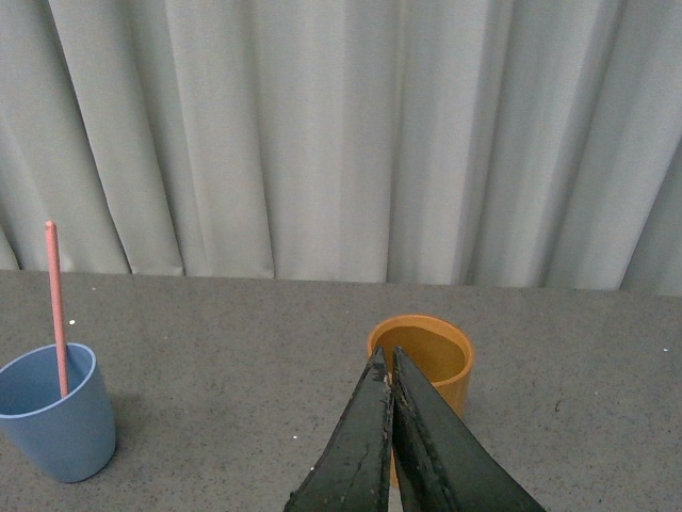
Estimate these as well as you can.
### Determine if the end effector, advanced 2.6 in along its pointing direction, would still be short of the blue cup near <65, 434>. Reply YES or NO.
YES

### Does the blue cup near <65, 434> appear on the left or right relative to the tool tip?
left

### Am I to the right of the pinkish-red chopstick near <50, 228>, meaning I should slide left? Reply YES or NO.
YES

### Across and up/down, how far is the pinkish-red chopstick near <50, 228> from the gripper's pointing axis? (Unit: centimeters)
You'd move 25.7 cm left and 8.6 cm down.

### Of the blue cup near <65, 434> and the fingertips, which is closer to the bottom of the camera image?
The blue cup near <65, 434> is closer to the bottom edge than the fingertips.

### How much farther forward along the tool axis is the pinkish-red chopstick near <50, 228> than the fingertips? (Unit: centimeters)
24.8 cm or so.

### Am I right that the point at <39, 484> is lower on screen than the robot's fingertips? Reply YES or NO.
YES.

